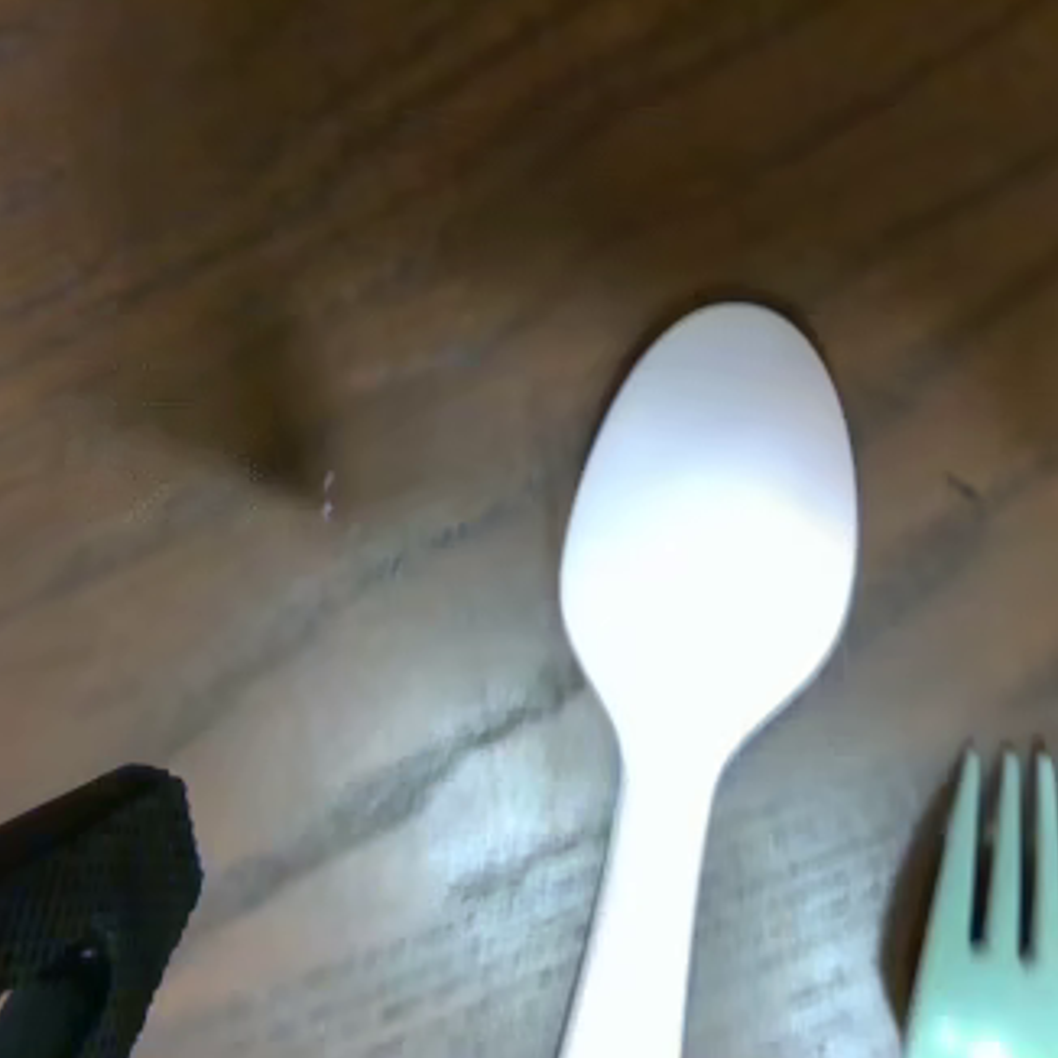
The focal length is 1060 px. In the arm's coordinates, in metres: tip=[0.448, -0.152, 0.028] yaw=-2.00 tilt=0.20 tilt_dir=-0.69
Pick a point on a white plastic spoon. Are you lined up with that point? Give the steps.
White plastic spoon: pixel (705, 579)
Spot straight below the gripper: (664, 706)
Gap right in the image ≈ 0.006 m
Gap up in the image ≈ 0.017 m
Image right, in the arm's axes = (cos(yaw), sin(yaw)) = (cos(-2.00), sin(-2.00)) = (-0.416, -0.909)
Image up, in the arm's axes = (-sin(yaw), cos(yaw)) = (0.909, -0.416)
Move = gap right × image right + gap up × image up = 0.006 × (-0.416, -0.909) + 0.017 × (0.909, -0.416) = (0.013, -0.013) m
Target = tip + move = (0.448, -0.152) + (0.013, -0.013) = (0.461, -0.165) m
Distance to move = √(0.013² + (-0.013)²) = 0.018 m
Lined up (within 0.02 m)? 0.018 < 0.02, so yes
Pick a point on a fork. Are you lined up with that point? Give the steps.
Fork: pixel (1007, 1001)
Spot straight below the gripper: (664, 706)
Gap right in the image ≈ 0.044 m
Gap up in the image ≈ -0.040 m
Image right, in the arm's axes = (cos(yaw), sin(yaw)) = (cos(-2.00), sin(-2.00)) = (-0.416, -0.909)
Image up, in the arm's axes = (-sin(yaw), cos(yaw)) = (0.909, -0.416)
Move = gap right × image right + gap up × image up = 0.044 × (-0.416, -0.909) + (-0.040) × (0.909, -0.416) = (-0.055, -0.023) m
Target = tip + move = (0.448, -0.152) + (-0.055, -0.023) = (0.393, -0.175) m
Distance to move = √((-0.055)² + (-0.023)²) = 0.060 m
Lined up (within 0.02 m)? 0.060 ≥ 0.02, so no
